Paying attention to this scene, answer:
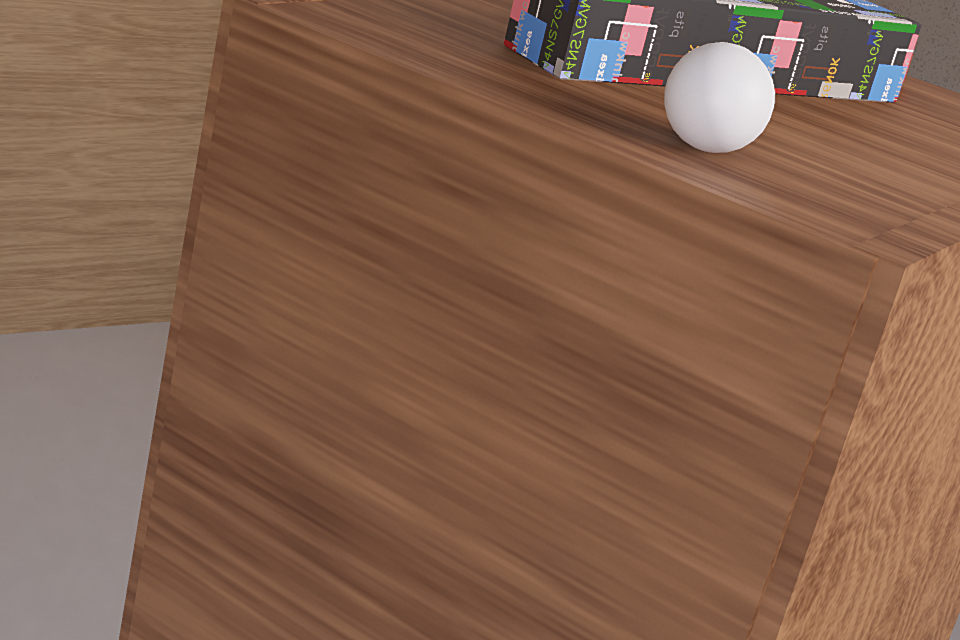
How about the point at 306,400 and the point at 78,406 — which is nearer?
the point at 306,400

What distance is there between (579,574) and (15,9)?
283.2cm

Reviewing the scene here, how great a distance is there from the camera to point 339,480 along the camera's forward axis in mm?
646

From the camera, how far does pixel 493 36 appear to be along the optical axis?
667mm

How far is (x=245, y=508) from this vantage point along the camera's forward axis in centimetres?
68.0

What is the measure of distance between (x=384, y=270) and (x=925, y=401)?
0.206 meters

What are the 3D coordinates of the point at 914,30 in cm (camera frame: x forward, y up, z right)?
(71.0, 12.7, 19.1)

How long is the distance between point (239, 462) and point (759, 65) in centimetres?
27.4

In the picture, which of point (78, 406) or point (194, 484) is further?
point (78, 406)

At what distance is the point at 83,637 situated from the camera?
2561 millimetres

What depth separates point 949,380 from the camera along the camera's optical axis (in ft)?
1.988

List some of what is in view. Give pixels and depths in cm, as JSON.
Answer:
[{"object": "ball", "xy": [719, 97], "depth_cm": 54.9}]

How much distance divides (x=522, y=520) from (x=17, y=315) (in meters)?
3.042

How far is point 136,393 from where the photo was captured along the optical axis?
335.3 cm

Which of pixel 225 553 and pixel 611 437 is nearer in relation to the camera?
pixel 611 437

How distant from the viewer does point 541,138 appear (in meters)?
0.560

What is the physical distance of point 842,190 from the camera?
1.856 ft

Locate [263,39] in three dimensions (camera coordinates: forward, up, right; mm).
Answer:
(623, 108, -84)
